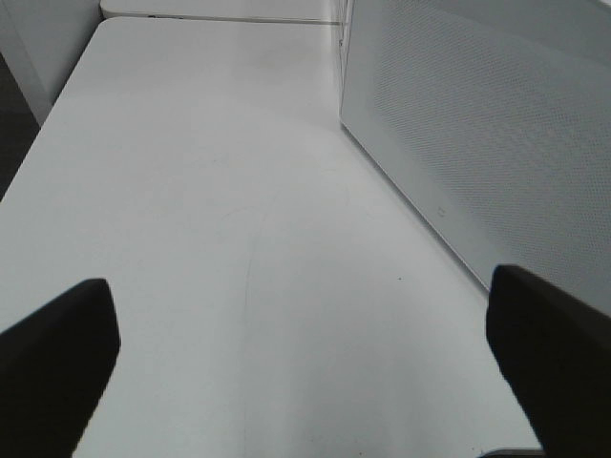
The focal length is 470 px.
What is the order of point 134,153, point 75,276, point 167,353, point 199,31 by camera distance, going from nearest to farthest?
point 167,353 < point 75,276 < point 134,153 < point 199,31

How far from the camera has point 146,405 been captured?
1.125ft

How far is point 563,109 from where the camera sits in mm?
280

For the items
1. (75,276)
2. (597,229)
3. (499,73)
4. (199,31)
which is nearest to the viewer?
(597,229)

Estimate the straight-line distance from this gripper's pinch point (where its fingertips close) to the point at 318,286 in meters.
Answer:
0.294

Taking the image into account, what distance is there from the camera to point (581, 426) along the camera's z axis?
0.089m

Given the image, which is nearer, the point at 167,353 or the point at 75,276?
the point at 167,353

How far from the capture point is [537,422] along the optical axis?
104 millimetres

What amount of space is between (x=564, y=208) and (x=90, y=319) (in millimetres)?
294

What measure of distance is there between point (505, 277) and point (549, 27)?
0.215 metres

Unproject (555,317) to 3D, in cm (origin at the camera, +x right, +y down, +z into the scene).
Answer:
(5.1, 2.2, 9.6)

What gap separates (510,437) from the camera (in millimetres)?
342

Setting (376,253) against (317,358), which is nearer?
(317,358)

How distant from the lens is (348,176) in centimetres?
49.8

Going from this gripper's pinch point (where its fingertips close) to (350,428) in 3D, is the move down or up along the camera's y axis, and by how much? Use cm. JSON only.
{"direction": "down", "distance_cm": 12.6}

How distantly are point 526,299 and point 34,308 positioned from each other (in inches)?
15.47

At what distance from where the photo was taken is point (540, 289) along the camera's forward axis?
0.342 feet

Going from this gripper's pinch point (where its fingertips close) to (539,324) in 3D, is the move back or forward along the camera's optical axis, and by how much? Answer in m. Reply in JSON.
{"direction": "back", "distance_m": 0.019}

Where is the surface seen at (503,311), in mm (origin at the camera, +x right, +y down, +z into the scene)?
(49, 25, 116)

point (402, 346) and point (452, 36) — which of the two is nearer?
point (452, 36)

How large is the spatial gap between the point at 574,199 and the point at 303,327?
0.218m

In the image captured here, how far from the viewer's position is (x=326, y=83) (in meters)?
0.600

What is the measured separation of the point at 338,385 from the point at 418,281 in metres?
0.120

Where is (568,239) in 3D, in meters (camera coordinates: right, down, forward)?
(0.173, 0.021, 0.311)

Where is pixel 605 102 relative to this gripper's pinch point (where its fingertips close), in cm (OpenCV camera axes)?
(16.3, -8.9, 13.6)

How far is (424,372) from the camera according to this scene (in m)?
0.369

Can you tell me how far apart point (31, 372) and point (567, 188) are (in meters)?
0.304
